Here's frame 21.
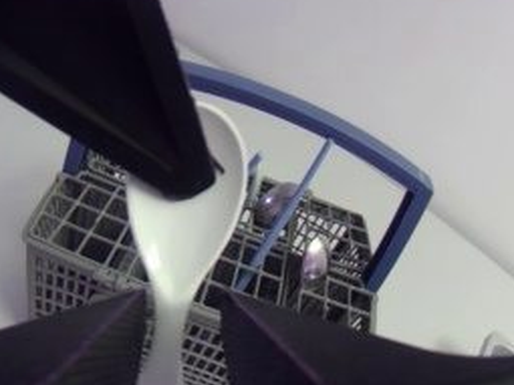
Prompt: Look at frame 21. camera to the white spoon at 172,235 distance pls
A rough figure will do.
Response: 107 mm

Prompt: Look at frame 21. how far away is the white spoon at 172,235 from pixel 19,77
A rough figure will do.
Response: 51 mm

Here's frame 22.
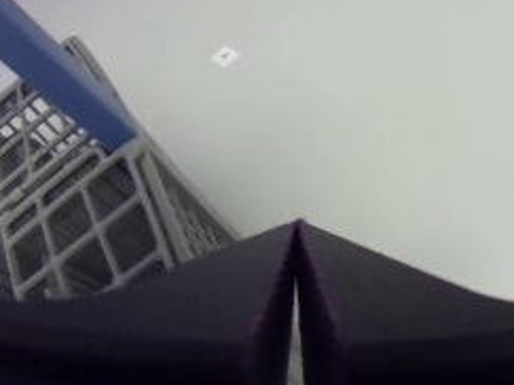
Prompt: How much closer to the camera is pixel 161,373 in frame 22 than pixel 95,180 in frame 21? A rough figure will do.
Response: 242 mm

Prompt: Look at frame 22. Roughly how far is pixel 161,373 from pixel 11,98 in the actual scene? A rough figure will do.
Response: 171 mm

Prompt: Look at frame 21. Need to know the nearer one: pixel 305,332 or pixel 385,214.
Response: Pixel 305,332

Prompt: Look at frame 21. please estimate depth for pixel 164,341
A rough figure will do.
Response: 108 mm

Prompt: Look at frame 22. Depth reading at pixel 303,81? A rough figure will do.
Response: 292 mm

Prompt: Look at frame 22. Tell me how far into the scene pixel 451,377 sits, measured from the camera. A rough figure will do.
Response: 42 mm

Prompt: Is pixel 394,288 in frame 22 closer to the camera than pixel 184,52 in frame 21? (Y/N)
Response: Y

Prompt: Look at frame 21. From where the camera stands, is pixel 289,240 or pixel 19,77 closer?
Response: Pixel 19,77

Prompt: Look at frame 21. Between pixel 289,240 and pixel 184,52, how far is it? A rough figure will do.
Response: 596 mm

